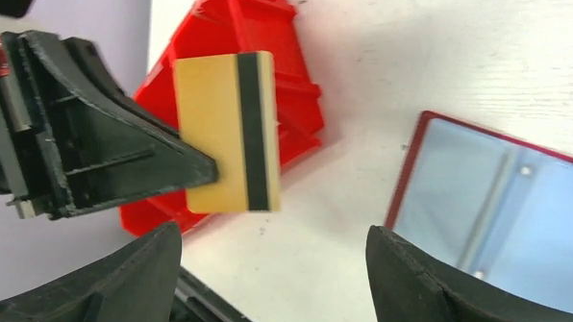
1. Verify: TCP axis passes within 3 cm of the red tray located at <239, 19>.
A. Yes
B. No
B. No
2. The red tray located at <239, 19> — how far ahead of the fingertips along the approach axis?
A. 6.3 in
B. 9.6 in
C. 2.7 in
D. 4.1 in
B. 9.6 in
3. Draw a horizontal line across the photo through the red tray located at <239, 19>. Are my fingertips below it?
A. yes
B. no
A. yes
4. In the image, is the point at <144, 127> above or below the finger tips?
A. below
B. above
B. above
